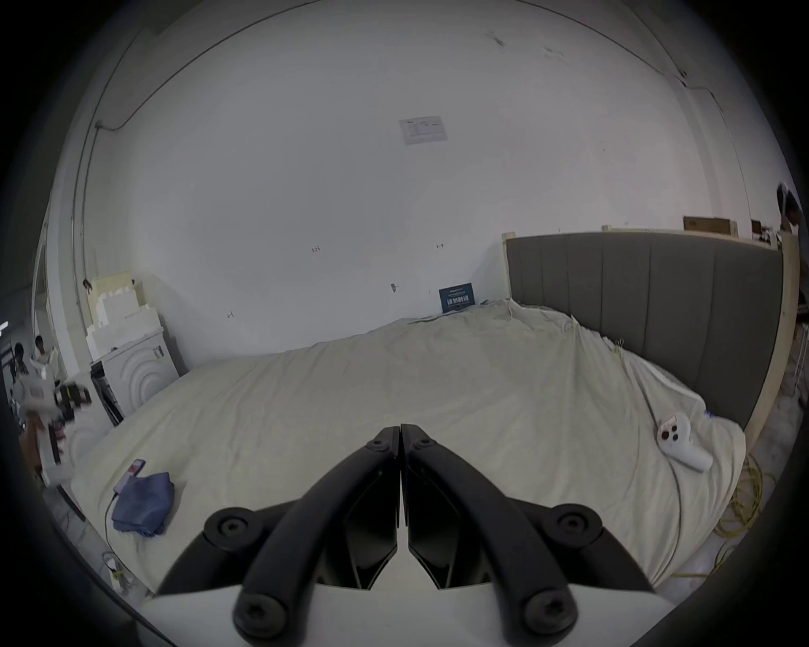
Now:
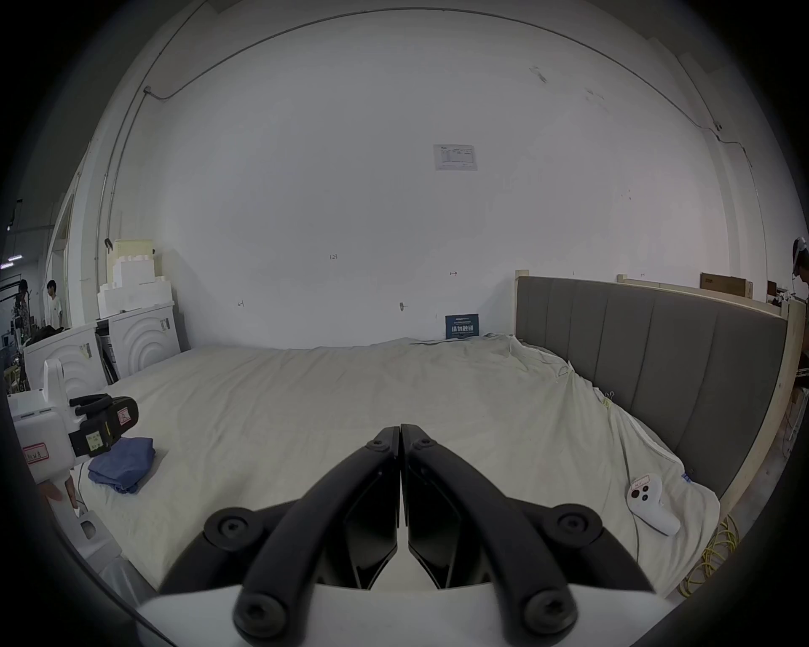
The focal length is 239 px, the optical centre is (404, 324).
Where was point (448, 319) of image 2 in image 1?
[441, 292]
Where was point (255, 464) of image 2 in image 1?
[278, 476]
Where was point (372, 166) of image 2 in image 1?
[340, 151]
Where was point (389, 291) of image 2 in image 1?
[378, 274]
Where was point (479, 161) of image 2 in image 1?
[449, 131]
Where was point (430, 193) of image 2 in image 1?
[404, 170]
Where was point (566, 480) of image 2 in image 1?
[596, 431]
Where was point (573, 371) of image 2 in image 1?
[578, 324]
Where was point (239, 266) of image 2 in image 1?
[221, 277]
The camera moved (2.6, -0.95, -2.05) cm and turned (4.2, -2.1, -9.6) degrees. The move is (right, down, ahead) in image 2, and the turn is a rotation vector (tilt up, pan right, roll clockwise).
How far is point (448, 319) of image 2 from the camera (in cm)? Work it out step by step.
Same point in image 1: (441, 292)
Lens distortion: small
Corrected for the turn = (441, 292) rotated by (-4.2, 2.1, 9.6) degrees = (453, 317)
Disparity in x = 453 - 448 = 5 px, too small to triangulate
Estimated depth ~ 123.0 cm
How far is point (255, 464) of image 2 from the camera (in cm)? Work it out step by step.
Same point in image 1: (278, 476)
Lens distortion: too large to triangulate
Estimated depth ~ 37.0 cm
